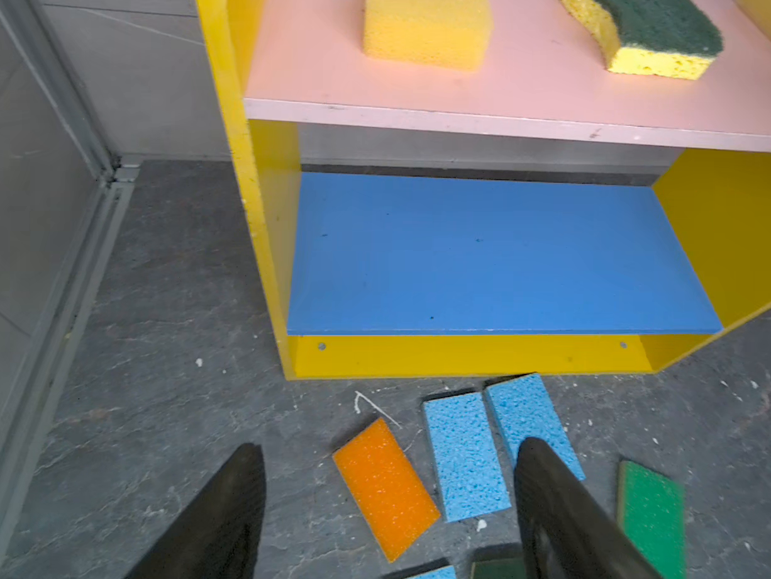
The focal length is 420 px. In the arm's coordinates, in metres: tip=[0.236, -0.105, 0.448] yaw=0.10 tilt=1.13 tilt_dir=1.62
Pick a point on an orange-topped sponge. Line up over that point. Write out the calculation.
Orange-topped sponge: at (386, 486)
Spot straight below the gripper: (339, 558)
Offset right in the image ≈ 0.046 m
Offset up in the image ≈ 0.059 m
Image right, in the arm's axes = (cos(yaw), sin(yaw)) = (cos(0.10), sin(0.10)) = (0.995, 0.100)
Image up, in the arm's axes = (-sin(yaw), cos(yaw)) = (-0.100, 0.995)
Move = offset right × image right + offset up × image up = 0.046 × (0.995, 0.100) + 0.059 × (-0.100, 0.995) = (0.040, 0.063) m
Goal = tip + move = (0.236, -0.105) + (0.040, 0.063) = (0.276, -0.042) m
Length of the move = √(0.040² + 0.063²) = 0.075 m
Lined up already (within 0.02 m)? 0.075 ≥ 0.02, so no
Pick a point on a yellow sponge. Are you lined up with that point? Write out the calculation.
Yellow sponge: at (427, 21)
Spot straight below the gripper: (339, 558)
Offset right in the image ≈ 0.022 m
Offset up in the image ≈ 0.201 m
Image right, in the arm's axes = (cos(yaw), sin(yaw)) = (cos(0.10), sin(0.10)) = (0.995, 0.100)
Image up, in the arm's axes = (-sin(yaw), cos(yaw)) = (-0.100, 0.995)
Move = offset right × image right + offset up × image up = 0.022 × (0.995, 0.100) + 0.201 × (-0.100, 0.995) = (0.002, 0.202) m
Goal = tip + move = (0.236, -0.105) + (0.002, 0.202) = (0.238, 0.097) m
Length of the move = √(0.002² + 0.202²) = 0.202 m
Lined up (within 0.02 m)? 0.202 ≥ 0.02, so no
